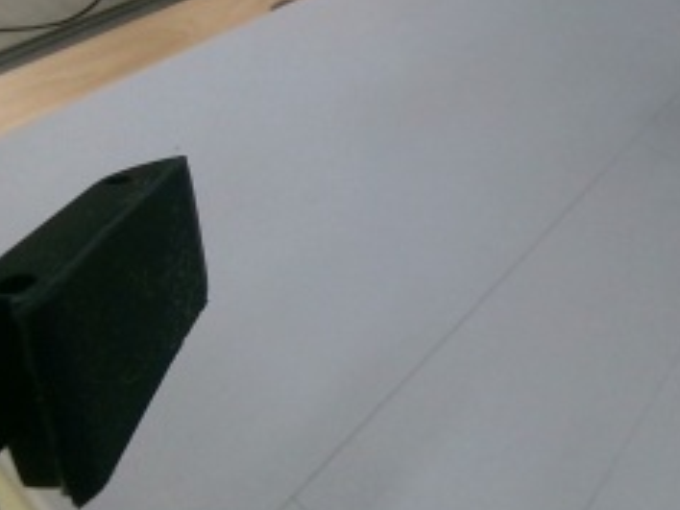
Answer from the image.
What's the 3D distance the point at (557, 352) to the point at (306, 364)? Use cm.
around 11.6 cm
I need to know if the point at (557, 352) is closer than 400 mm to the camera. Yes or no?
yes
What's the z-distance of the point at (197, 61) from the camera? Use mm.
around 462 mm
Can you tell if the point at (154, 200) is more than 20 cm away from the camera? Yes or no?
no
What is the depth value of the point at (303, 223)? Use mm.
around 349 mm
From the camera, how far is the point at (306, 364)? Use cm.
around 28.8 cm
